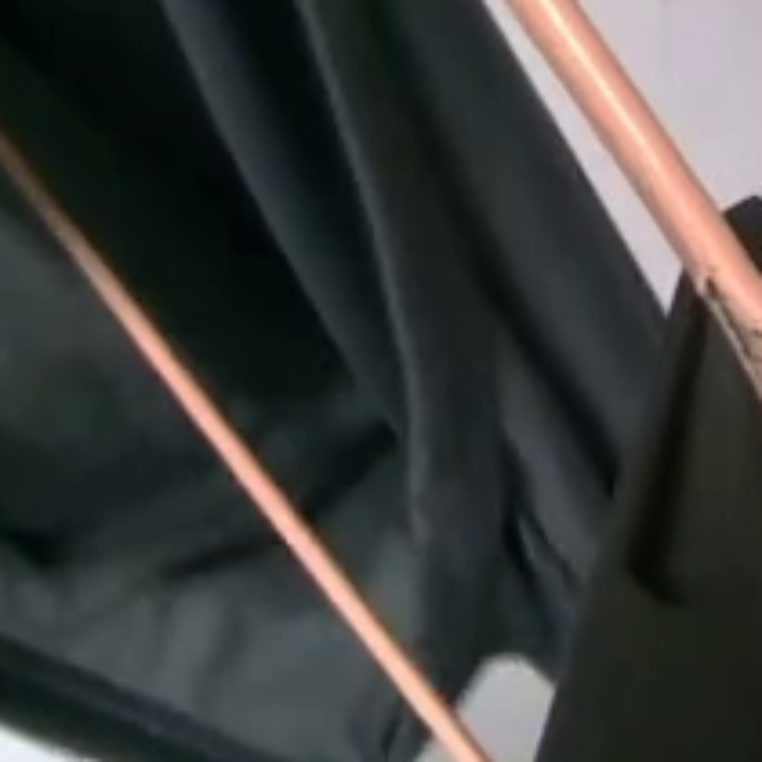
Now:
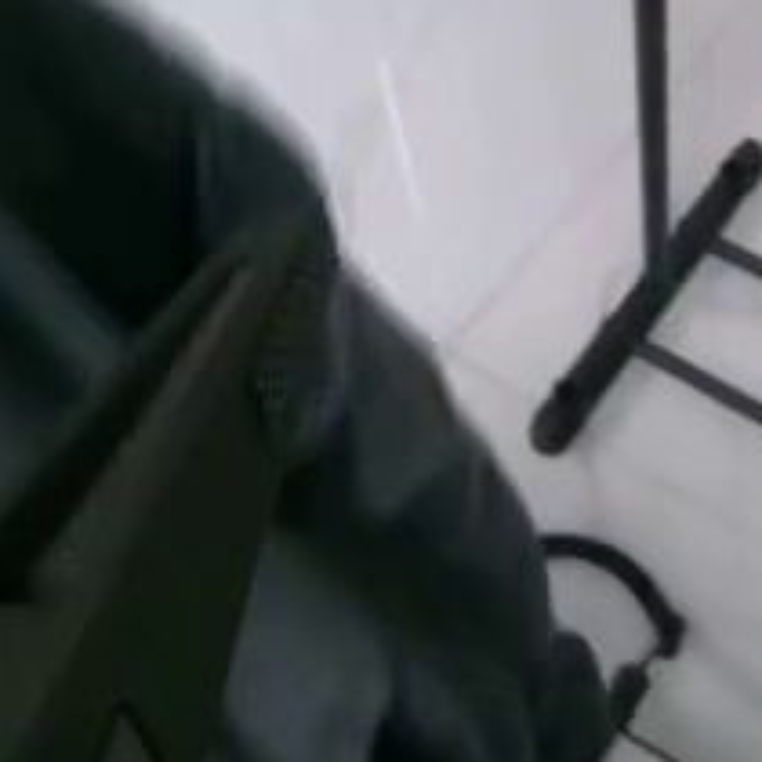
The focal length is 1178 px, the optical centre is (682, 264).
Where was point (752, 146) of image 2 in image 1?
out of view
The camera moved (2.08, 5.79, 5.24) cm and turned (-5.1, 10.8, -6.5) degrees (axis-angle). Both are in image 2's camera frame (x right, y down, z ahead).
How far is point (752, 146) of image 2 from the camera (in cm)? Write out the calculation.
Match in image 1: out of view, so can't triangulate
Depth ~ 128.2 cm
